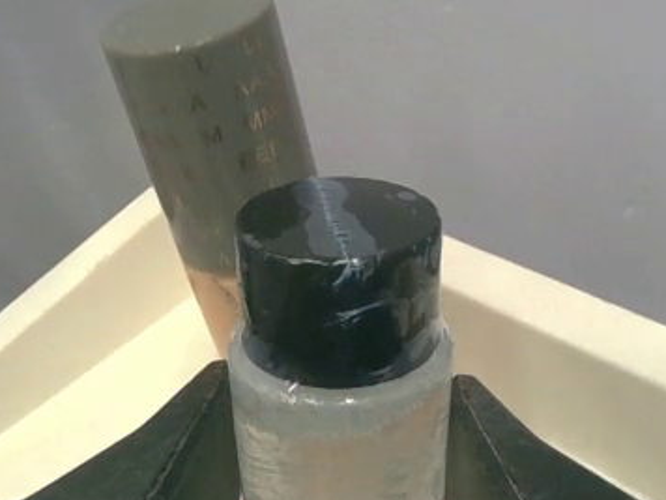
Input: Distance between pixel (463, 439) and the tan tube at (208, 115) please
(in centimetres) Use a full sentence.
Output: Pixel (463, 439) and the tan tube at (208, 115) sit about 6.7 cm from each other.
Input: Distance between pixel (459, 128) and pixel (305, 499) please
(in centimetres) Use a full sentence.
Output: Pixel (459, 128) and pixel (305, 499) sit about 34.5 cm from each other.
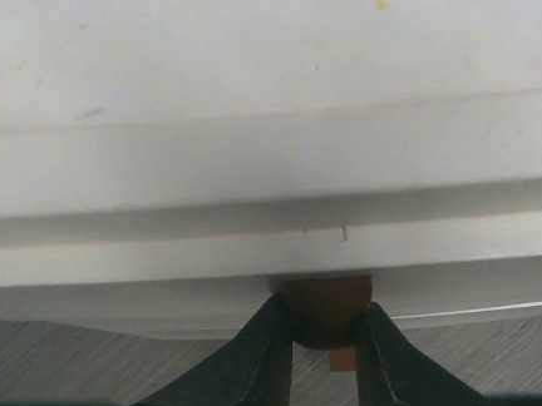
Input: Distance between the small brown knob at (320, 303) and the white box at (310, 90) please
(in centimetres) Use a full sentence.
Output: The small brown knob at (320, 303) and the white box at (310, 90) sit about 5.2 cm from each other.
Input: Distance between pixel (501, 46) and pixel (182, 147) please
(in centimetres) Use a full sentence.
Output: Pixel (501, 46) and pixel (182, 147) sit about 6.5 cm from each other.
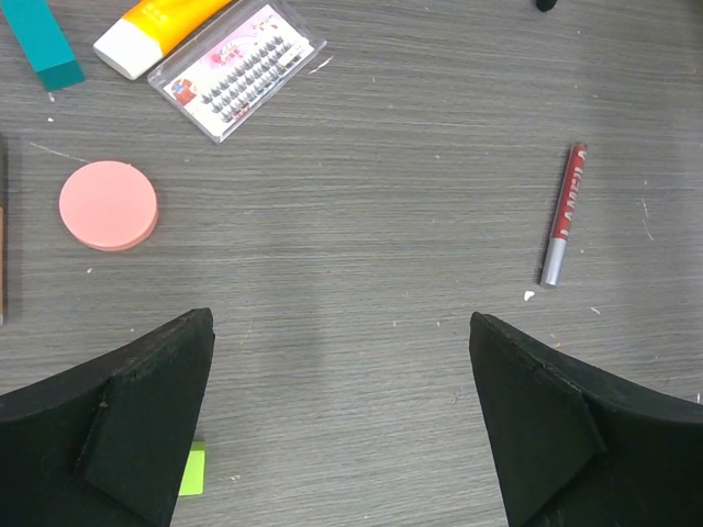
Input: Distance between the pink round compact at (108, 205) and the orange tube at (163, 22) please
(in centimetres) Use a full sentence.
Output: The pink round compact at (108, 205) and the orange tube at (163, 22) sit about 13.0 cm from each other.
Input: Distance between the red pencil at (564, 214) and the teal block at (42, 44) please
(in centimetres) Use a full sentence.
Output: The red pencil at (564, 214) and the teal block at (42, 44) sit about 38.7 cm from each other.
